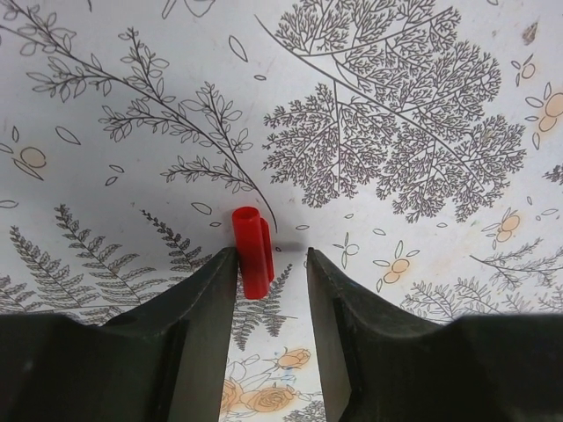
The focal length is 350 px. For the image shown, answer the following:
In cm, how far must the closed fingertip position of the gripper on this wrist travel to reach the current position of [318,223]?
2.5

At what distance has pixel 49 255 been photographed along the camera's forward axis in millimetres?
134

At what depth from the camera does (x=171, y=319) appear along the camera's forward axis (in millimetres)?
75

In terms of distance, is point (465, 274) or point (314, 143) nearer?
point (314, 143)

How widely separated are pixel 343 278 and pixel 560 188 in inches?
5.47

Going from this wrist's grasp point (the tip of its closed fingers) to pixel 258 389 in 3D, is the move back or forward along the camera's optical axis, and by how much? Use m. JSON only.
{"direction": "forward", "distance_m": 0.057}

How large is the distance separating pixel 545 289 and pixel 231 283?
0.201 metres

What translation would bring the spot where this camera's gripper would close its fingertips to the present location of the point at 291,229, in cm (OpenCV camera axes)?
(0.9, -1.1, 0.1)

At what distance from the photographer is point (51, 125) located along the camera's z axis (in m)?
0.110

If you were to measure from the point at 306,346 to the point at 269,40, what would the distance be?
0.157m

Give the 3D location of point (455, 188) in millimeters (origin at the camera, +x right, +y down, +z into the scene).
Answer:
(82, -12, 156)

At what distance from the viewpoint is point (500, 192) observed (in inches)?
6.41

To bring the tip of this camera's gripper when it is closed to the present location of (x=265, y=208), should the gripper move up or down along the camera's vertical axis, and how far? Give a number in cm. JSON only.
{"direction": "up", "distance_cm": 2.0}

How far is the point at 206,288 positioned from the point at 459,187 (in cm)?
12.4

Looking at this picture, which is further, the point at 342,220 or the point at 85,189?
the point at 342,220

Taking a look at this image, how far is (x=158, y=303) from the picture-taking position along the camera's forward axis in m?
0.086

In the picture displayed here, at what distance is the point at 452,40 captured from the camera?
121 millimetres

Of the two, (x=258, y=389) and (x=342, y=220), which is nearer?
(x=342, y=220)

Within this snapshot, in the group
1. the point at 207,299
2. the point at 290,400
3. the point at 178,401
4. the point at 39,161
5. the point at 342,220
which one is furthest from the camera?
the point at 290,400

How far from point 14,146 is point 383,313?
12.3 cm

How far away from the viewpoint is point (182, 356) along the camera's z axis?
0.064 m

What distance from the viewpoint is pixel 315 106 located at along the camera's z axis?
0.124 m

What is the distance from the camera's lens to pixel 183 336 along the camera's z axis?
6.5 cm

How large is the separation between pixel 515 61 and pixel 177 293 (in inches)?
5.78

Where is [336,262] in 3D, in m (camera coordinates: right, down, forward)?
(0.030, 0.023, 0.165)

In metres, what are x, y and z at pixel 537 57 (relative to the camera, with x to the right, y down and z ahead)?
(0.100, -0.060, 0.130)

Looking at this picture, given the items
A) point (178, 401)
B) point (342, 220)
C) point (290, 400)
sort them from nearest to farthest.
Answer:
point (178, 401)
point (342, 220)
point (290, 400)
